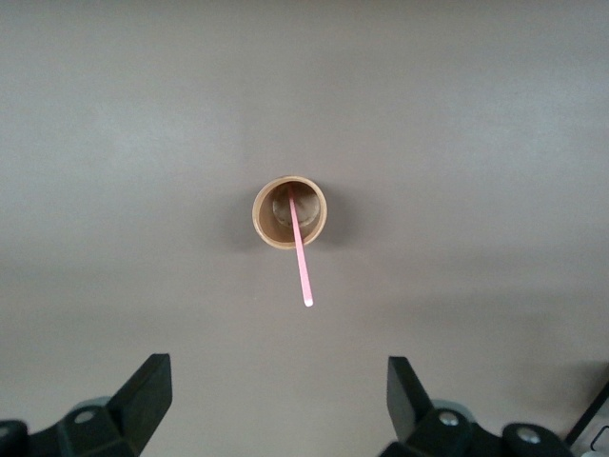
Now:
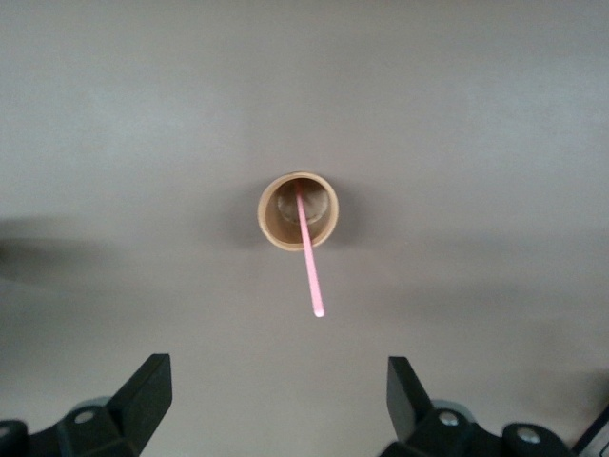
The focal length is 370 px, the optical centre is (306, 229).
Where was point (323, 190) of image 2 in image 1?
[313, 194]
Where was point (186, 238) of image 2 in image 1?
[186, 243]
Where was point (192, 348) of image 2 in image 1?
[193, 350]
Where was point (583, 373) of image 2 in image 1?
[572, 366]
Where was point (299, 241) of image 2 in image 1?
[291, 240]
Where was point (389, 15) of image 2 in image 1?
[372, 31]
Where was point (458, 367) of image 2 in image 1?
[450, 362]
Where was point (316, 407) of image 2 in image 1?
[314, 406]
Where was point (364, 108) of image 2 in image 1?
[352, 116]
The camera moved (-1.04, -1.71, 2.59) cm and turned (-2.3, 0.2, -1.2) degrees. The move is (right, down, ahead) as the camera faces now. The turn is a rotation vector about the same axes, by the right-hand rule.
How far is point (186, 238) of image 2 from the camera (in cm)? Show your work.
Match in image 1: (186, 243)
Lens distortion: small
With the camera's turn undone = (186, 243) rotated by (2.3, -0.2, 1.2) degrees = (185, 226)
Parallax in y = 226 − 238 = -12 px
Pixels from centre = 226 − 229 = -3 px
Depth = (focal length × move down − pixels from centre × move ahead) / parallax = (370 × (-1.71) − (-3) × 2.59) / (-12) = (-632.7 − (-7.77)) / (-12) = -624.93 / (-12) = 52.1 cm
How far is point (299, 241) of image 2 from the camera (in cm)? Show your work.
Match in image 1: (291, 240)
Lens distortion: small
With the camera's turn undone = (291, 240) rotated by (2.3, -0.2, 1.2) degrees = (290, 225)
Parallax in y = 225 − 241 = -16 px
Pixels from centre = 225 − 229 = -4 px
Depth = (focal length × move down − pixels from centre × move ahead) / parallax = (370 × (-1.71) − (-4) × 2.59) / (-16) = (-632.7 − (-10.36)) / (-16) = -622.34 / (-16) = 38.9 cm
